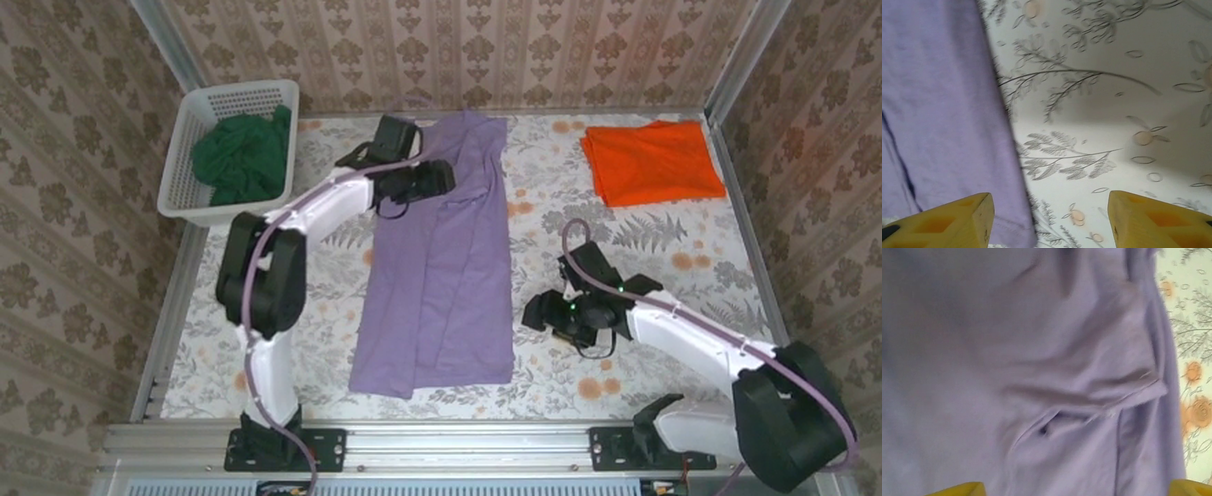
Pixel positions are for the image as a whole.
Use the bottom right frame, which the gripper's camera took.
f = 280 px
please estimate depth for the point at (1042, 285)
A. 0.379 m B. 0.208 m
B.
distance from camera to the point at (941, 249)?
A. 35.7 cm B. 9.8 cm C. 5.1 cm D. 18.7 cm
D.
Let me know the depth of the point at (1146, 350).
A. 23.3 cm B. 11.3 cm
A.
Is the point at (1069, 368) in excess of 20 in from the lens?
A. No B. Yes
A.
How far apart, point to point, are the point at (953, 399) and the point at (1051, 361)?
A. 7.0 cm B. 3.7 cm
A.
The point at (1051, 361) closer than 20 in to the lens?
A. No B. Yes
B.
